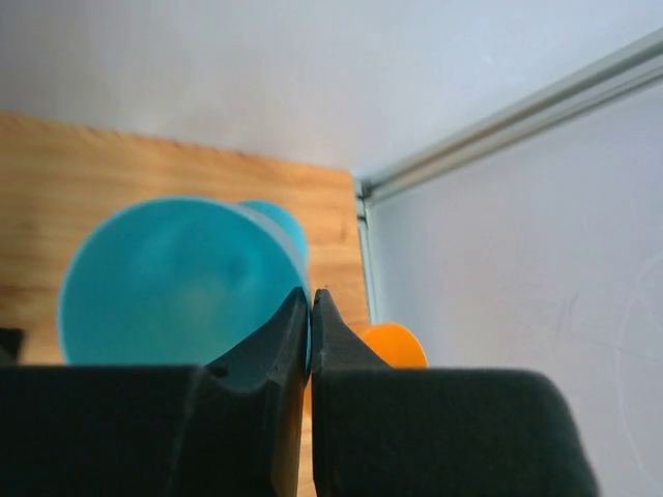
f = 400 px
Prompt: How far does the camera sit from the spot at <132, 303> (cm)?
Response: 14.8

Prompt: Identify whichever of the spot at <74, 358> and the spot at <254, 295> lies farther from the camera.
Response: spot at <254, 295>

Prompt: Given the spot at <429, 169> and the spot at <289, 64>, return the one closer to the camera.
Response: spot at <289, 64>

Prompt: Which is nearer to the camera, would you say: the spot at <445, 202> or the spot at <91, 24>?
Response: spot at <91, 24>

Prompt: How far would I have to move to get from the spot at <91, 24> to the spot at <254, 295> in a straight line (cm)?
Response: 21.2

